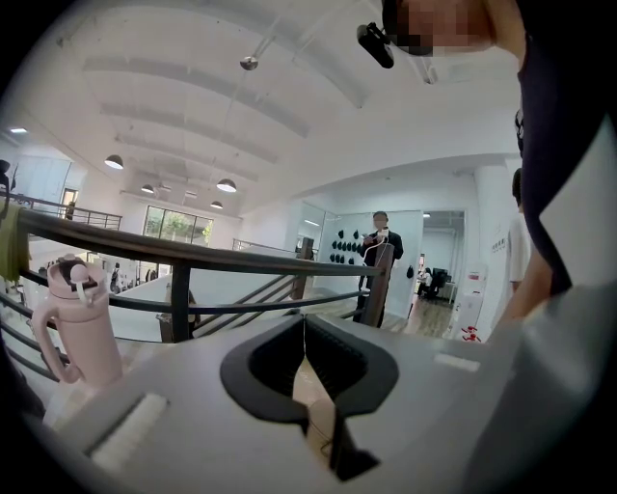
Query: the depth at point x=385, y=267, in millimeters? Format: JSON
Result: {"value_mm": 1382}
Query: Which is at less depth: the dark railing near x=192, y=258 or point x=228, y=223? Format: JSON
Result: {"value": "dark railing near x=192, y=258"}
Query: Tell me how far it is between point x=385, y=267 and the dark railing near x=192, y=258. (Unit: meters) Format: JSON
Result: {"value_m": 1.536}
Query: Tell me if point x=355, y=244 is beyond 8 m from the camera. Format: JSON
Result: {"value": false}
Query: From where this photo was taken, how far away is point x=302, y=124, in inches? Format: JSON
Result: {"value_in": 85.5}
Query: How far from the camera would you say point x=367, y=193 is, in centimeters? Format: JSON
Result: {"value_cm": 314.2}
